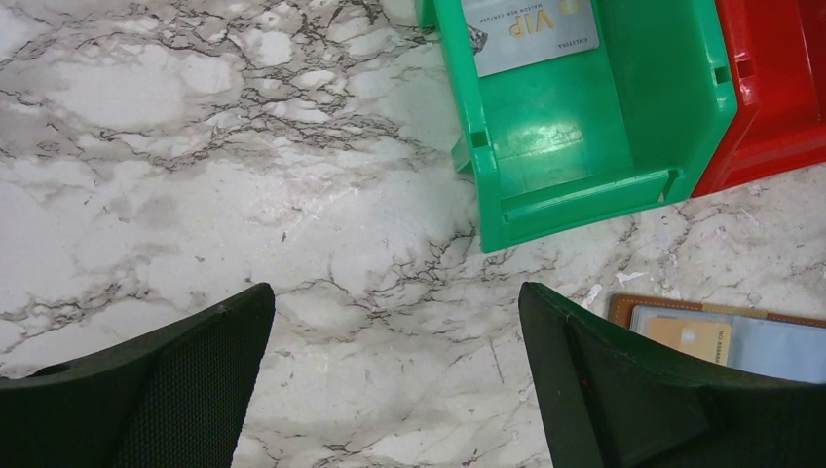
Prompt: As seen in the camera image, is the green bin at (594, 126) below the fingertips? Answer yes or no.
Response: No.

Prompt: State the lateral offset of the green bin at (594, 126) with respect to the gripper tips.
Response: Relative to the jaws, the side-to-side position of the green bin is 118 mm right.

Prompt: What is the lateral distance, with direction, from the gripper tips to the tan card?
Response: To be in line with the tan card, the fingertips should slide 182 mm right.

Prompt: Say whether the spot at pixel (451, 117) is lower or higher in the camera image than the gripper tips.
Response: The spot at pixel (451, 117) is higher in the camera image.

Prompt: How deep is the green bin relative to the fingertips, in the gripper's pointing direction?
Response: The axial distance from the jaws to the green bin is 138 mm.

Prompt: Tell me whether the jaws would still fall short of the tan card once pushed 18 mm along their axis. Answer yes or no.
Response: yes

